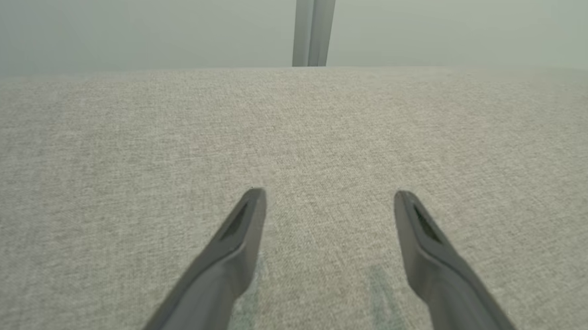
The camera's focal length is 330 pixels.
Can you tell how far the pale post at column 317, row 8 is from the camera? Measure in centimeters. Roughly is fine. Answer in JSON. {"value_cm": 59}
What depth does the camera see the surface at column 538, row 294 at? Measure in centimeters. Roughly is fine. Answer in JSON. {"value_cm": 12}
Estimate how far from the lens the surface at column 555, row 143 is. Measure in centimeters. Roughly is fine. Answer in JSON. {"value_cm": 22}
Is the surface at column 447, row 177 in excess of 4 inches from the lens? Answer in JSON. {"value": true}
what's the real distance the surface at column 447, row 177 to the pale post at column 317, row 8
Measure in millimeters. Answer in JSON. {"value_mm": 504}
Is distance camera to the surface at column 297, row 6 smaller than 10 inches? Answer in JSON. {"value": false}
